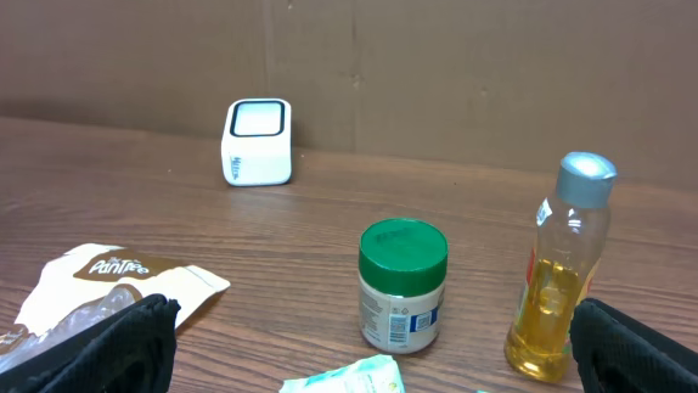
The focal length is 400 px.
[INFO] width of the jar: 0.060 metres
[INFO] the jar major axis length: 0.099 metres
